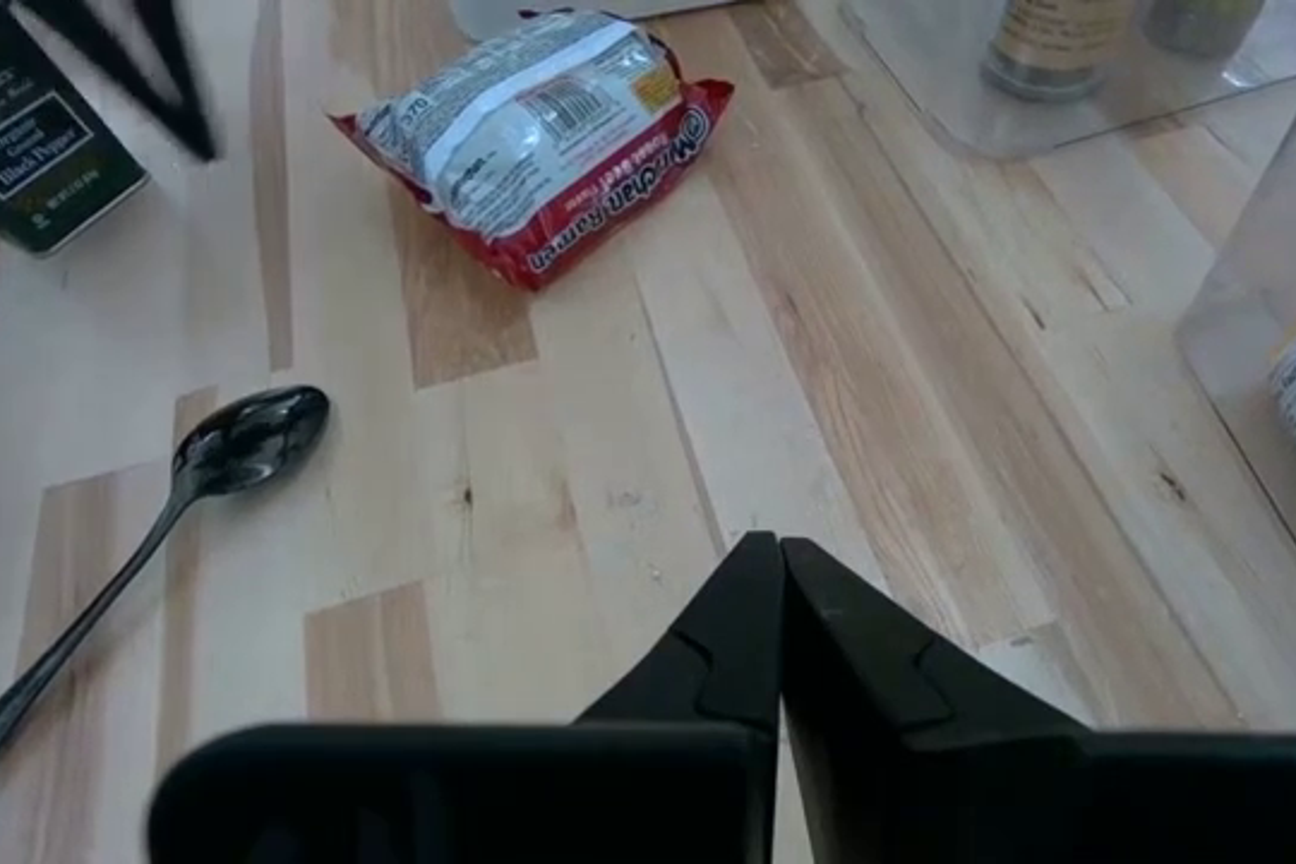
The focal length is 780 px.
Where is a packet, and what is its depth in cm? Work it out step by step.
Position in the image: (550, 133)
Endpoints: (486, 43), (623, 223)
Apparent span = sqrt((623 - 486)**2 + (223 - 43)**2) = 226 px
Physical span ~ 8.8 cm
Depth = focal length * physical span / apparent span = 780 * 8.8 / 226 = 30.4 cm
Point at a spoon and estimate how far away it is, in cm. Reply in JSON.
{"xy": [253, 442], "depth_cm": 26.2}
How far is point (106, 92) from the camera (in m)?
0.38
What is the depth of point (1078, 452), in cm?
26.1
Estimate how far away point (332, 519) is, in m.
0.26
